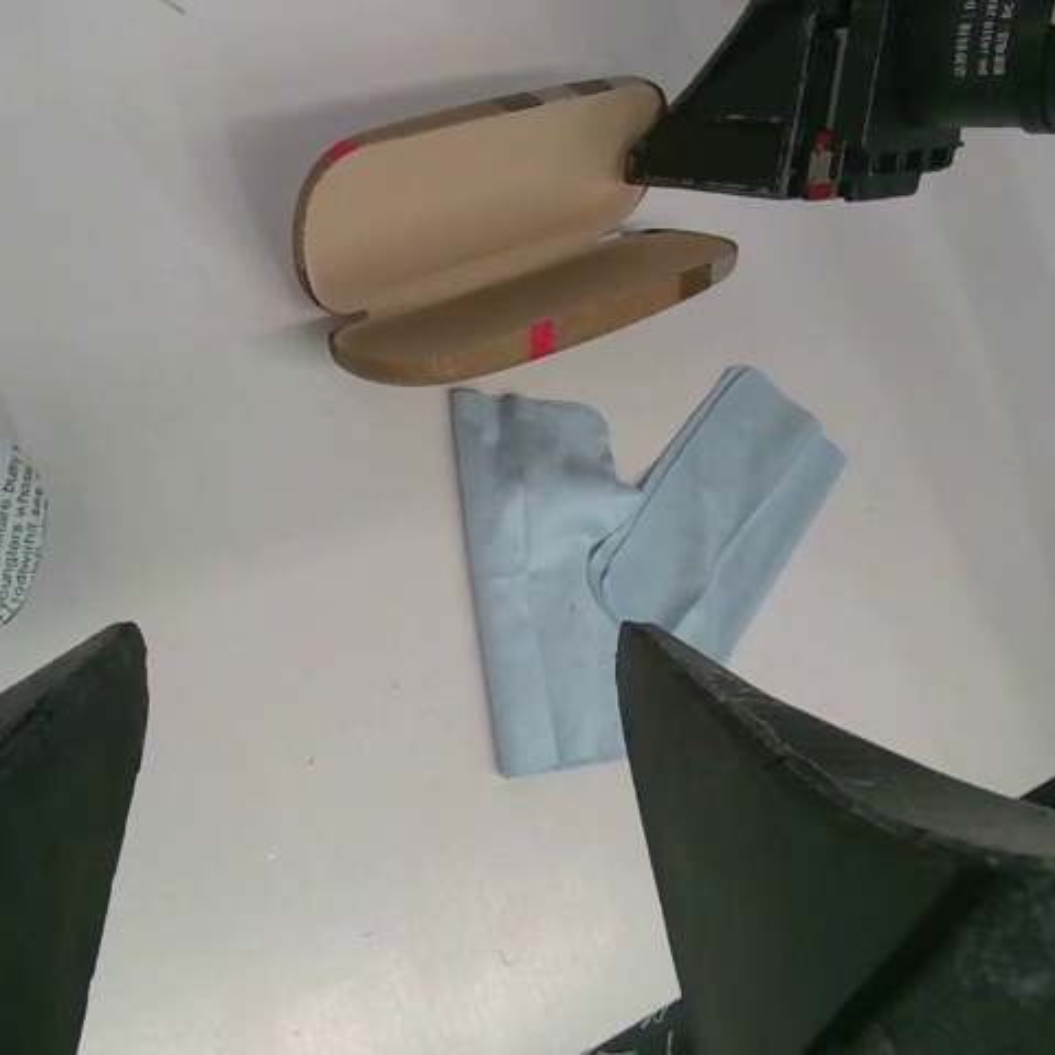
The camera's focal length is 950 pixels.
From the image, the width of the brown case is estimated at 8.4 centimetres.
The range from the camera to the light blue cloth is 35.1 centimetres.
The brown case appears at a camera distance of 32.3 centimetres.
